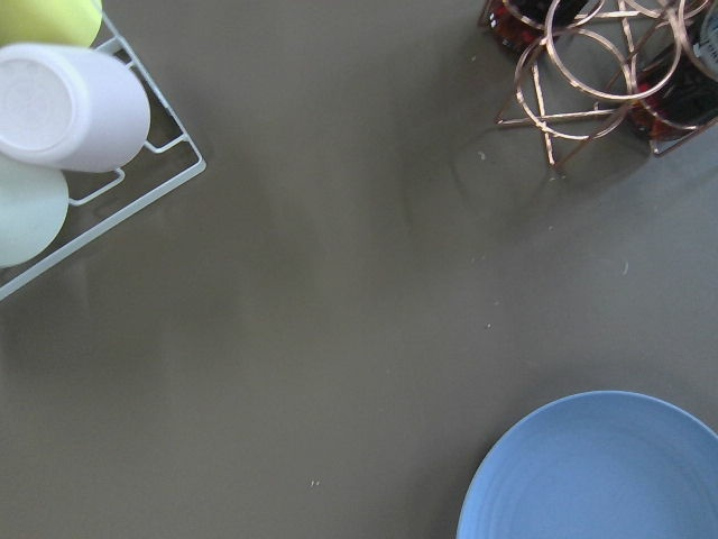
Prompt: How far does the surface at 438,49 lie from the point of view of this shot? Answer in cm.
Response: 44 cm.

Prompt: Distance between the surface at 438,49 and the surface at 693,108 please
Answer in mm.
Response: 201 mm.

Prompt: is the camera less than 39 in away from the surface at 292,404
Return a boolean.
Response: True

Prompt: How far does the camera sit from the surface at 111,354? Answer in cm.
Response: 39 cm.

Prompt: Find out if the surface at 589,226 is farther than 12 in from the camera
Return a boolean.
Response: True

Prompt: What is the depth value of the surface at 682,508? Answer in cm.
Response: 39 cm.

